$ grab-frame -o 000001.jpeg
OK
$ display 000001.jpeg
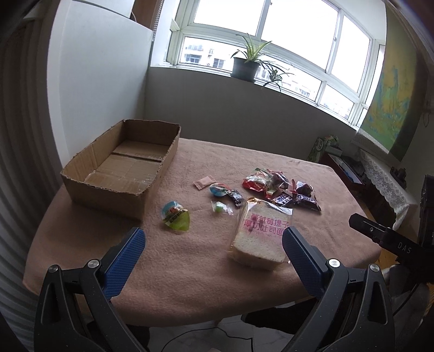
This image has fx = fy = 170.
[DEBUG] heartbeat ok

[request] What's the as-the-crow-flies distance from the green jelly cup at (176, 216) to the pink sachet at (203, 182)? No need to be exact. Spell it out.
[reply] one hundred seventeen millimetres
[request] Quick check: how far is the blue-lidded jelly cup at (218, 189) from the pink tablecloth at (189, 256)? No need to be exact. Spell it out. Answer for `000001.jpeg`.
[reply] one hundred forty-one millimetres
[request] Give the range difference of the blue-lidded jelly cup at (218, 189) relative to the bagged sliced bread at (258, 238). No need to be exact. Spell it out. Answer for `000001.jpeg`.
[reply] ninety-two millimetres
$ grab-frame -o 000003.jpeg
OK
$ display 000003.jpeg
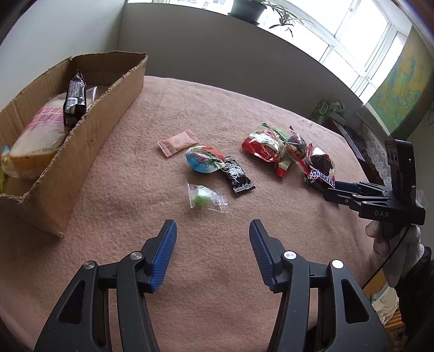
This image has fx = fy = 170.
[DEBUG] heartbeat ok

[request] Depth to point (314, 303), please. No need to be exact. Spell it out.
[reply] one hundred nineteen millimetres
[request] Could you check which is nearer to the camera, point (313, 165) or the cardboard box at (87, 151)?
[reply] the cardboard box at (87, 151)
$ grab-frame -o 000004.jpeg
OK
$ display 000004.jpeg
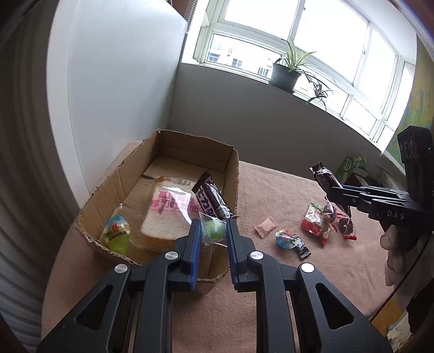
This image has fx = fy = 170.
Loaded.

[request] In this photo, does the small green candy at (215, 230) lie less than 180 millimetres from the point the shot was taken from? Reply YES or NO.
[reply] YES
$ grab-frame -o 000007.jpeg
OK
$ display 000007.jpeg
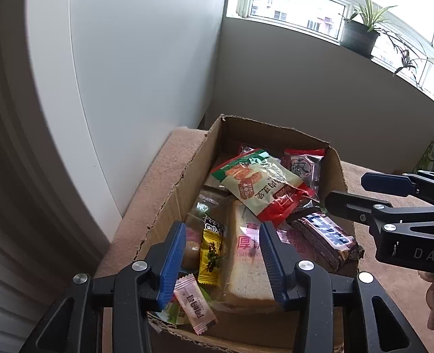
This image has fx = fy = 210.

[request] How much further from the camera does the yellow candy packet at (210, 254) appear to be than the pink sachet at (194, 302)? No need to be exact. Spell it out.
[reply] twenty-seven millimetres
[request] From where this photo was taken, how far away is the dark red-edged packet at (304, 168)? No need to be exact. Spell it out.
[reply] two hundred twenty-eight millimetres
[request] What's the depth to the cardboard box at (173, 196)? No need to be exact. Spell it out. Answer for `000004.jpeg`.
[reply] two hundred twenty-three millimetres
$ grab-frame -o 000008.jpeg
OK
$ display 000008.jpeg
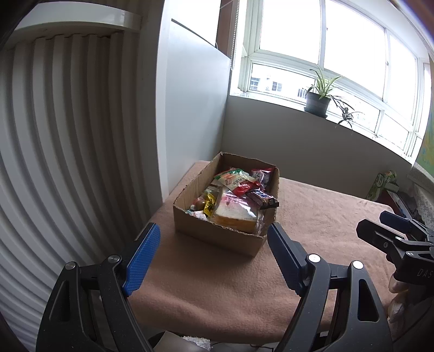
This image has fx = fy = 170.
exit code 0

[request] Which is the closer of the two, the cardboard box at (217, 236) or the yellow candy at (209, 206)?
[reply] the cardboard box
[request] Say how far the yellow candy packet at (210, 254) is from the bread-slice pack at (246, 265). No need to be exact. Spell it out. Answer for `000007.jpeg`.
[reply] thirty-three millimetres
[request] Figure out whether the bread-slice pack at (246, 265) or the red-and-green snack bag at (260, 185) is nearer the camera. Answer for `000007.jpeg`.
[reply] the bread-slice pack
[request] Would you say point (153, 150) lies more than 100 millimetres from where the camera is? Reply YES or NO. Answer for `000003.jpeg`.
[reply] YES
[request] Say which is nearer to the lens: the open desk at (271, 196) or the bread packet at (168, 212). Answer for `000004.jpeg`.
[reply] the bread packet
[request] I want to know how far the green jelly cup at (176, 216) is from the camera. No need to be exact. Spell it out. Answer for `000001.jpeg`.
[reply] two hundred forty-six millimetres
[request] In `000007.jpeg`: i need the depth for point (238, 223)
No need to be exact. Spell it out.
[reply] one hundred eighty-seven millimetres
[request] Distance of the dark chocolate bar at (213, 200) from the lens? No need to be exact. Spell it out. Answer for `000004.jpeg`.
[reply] one hundred ninety-six millimetres
